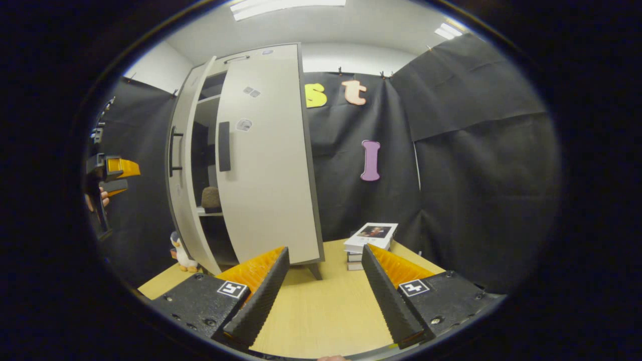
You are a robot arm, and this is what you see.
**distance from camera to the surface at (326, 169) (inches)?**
Approximately 39.1 in.

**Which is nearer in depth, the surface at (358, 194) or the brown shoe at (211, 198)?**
The brown shoe at (211, 198) is in front.

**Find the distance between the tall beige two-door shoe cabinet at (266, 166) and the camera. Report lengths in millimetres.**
Looks like 395 mm.

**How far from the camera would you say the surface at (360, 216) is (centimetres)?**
I'd estimate 101.7 cm.

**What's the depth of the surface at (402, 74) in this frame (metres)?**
Its depth is about 0.811 m.

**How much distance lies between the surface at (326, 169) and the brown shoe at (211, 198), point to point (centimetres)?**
Somewhere around 72.0 cm.

